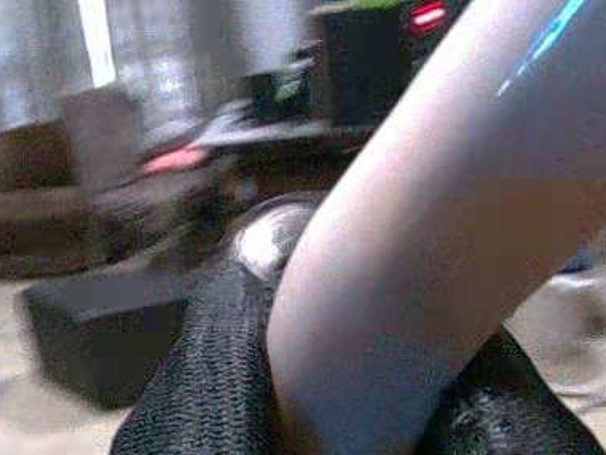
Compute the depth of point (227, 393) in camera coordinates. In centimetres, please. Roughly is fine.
Around 6 cm.
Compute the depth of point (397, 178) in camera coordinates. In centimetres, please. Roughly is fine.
Around 6 cm.
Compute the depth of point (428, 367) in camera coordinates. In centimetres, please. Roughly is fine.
Around 6 cm.
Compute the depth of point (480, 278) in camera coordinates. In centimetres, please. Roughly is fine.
Around 6 cm.
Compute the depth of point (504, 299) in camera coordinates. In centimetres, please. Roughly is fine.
Around 6 cm.
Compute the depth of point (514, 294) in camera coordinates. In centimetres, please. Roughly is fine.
Around 7 cm.
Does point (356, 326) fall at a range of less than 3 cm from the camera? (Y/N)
N
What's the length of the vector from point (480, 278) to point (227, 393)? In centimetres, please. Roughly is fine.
Around 3 cm, point to point.
